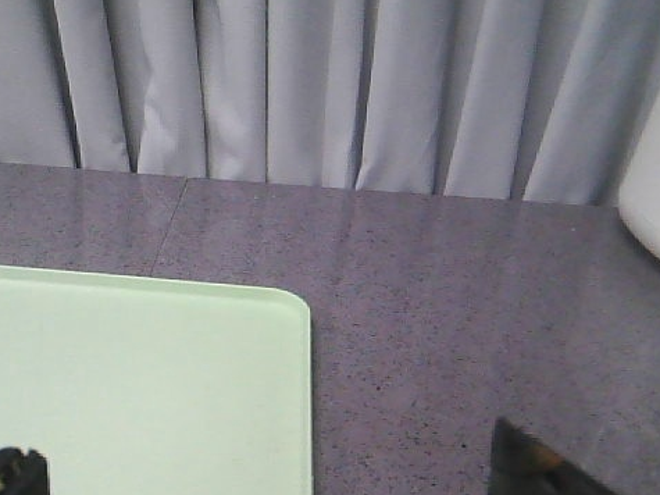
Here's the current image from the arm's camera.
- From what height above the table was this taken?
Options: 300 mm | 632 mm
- 300 mm
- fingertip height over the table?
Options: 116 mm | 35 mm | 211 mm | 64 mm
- 211 mm
